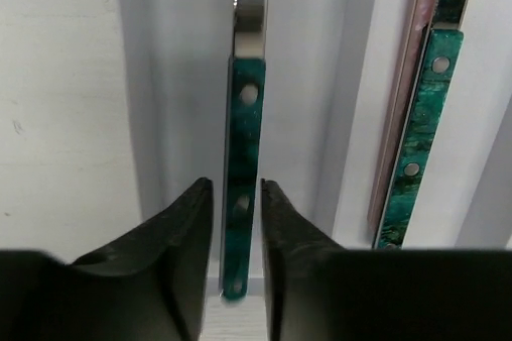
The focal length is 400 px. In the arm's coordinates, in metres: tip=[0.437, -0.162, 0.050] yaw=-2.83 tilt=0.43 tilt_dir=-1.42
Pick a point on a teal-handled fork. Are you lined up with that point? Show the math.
Teal-handled fork: pixel (245, 99)
Spot straight below the gripper: (235, 182)
Gap right in the picture ≈ 0.004 m
Gap up in the picture ≈ 0.033 m
Picture right, in the arm's axes = (cos(yaw), sin(yaw)) = (cos(-2.83), sin(-2.83)) = (-0.952, -0.307)
Picture up, in the arm's axes = (-sin(yaw), cos(yaw)) = (0.307, -0.952)
Move = gap right * picture right + gap up * picture up = 0.004 * (-0.952, -0.307) + 0.033 * (0.307, -0.952) = (0.006, -0.033) m
Target = tip + move = (0.437, -0.162) + (0.006, -0.033) = (0.443, -0.195) m
Distance to move = sqrt(0.006^2 + (-0.033)^2) = 0.034 m
Lined up (within 0.02 m)? 0.034 >= 0.02, so no
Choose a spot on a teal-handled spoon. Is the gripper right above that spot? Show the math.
Teal-handled spoon: pixel (424, 129)
Spot straight below the gripper: (235, 182)
Gap right in the picture ≈ 0.075 m
Gap up in the picture ≈ 0.016 m
Picture right, in the arm's axes = (cos(yaw), sin(yaw)) = (cos(-2.83), sin(-2.83)) = (-0.952, -0.307)
Picture up, in the arm's axes = (-sin(yaw), cos(yaw)) = (0.307, -0.952)
Move = gap right * picture right + gap up * picture up = 0.075 * (-0.952, -0.307) + 0.016 * (0.307, -0.952) = (-0.066, -0.038) m
Target = tip + move = (0.437, -0.162) + (-0.066, -0.038) = (0.371, -0.200) m
Distance to move = sqrt((-0.066)^2 + (-0.038)^2) = 0.076 m
Lined up (within 0.02 m)? 0.076 >= 0.02, so no
